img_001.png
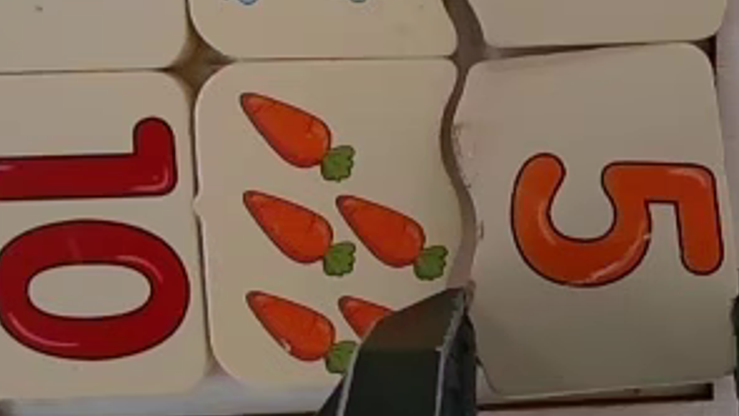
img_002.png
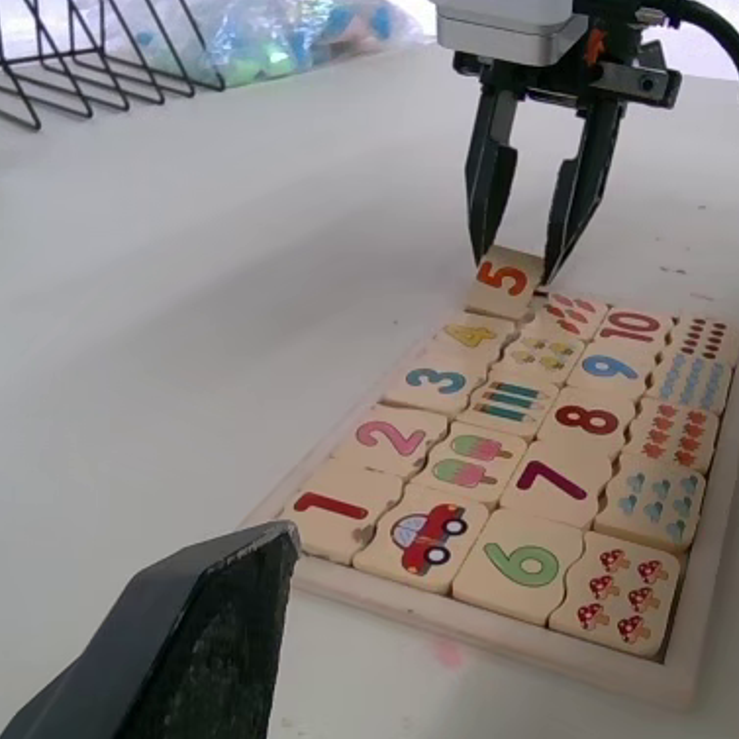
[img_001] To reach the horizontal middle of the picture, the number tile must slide left.
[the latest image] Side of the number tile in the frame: right.
